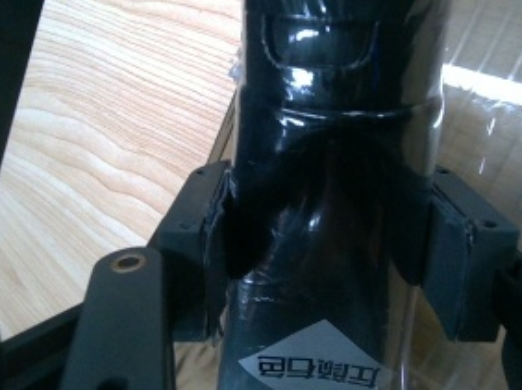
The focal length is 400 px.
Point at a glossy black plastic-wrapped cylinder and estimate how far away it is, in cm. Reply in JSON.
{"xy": [341, 98], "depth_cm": 6.8}
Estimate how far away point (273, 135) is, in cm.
7.2
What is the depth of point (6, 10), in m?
0.888
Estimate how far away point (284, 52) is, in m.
0.069
